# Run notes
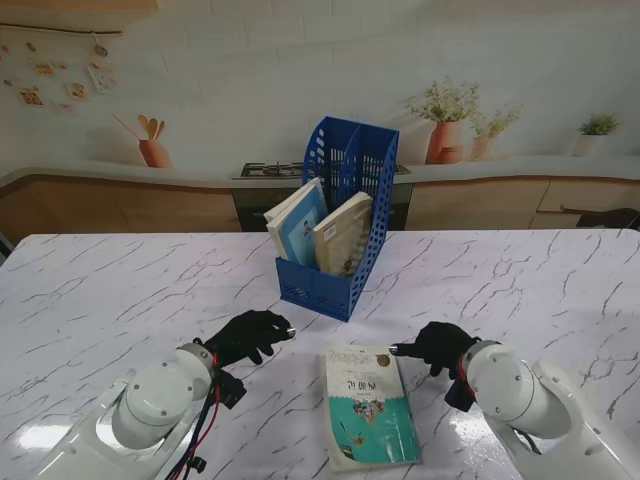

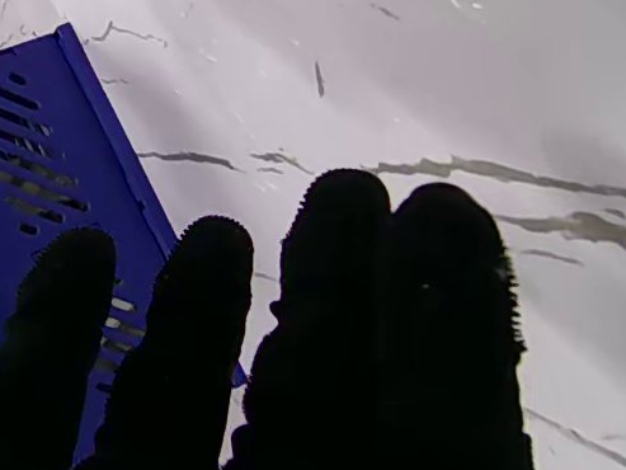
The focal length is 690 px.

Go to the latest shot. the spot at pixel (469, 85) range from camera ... 0.16 m
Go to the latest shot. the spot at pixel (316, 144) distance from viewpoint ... 0.19 m
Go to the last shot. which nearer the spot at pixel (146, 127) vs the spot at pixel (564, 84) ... the spot at pixel (564, 84)
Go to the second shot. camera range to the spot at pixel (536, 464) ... 0.19 m
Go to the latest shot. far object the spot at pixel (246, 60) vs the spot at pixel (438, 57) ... the spot at pixel (246, 60)
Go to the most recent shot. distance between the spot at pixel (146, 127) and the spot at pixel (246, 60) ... 0.07 m
